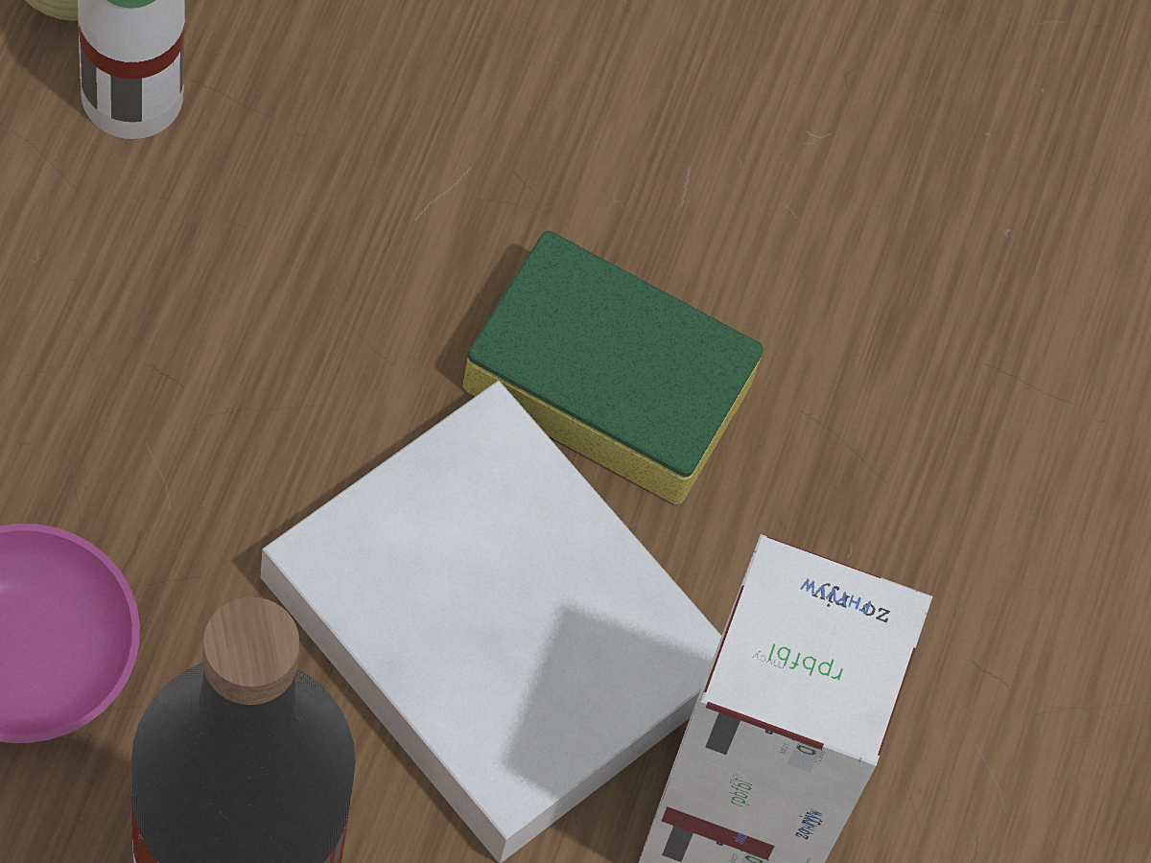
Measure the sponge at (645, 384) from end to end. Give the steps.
Actual size: about 10.5 cm
Endpoints: (498, 304), (725, 428)
Size in the image = sqrt((725 - 498)^2 + (428 - 304)^2) = 259 px
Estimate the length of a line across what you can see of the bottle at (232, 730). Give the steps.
Actual size: about 7.2 cm
Endpoints: (136, 730), (349, 730)
Size in the image = 349 - 136 = 213 px
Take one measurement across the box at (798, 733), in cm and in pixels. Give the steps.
Actual size: about 6.5 cm
Endpoints: (698, 697), (877, 762)
Size in the image = sqrt((877 - 698)^2 + (762 - 697)^2) = 190 px
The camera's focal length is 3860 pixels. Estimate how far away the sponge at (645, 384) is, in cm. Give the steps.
Distance from the camera = focal length * actual size / size in the image = 3860 * 10.5 / 259 = 156.5 cm
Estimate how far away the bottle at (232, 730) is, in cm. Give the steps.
Distance from the camera = focal length * actual size / size in the image = 3860 * 7.2 / 213 = 130.5 cm
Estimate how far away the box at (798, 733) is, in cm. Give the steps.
Distance from the camera = focal length * actual size / size in the image = 3860 * 6.5 / 190 = 132.1 cm
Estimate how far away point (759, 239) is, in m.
1.622
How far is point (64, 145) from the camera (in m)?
1.607
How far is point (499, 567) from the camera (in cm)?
151.6
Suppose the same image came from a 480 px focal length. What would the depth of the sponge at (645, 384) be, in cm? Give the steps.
Distance from the camera = focal length * actual size / size in the image = 480 * 10.5 / 259 = 19.5 cm
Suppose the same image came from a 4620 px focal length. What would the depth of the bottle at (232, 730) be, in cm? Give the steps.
Distance from the camera = focal length * actual size / size in the image = 4620 * 7.2 / 213 = 156.2 cm
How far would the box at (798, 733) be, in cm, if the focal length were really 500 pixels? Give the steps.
Distance from the camera = focal length * actual size / size in the image = 500 * 6.5 / 190 = 17.1 cm
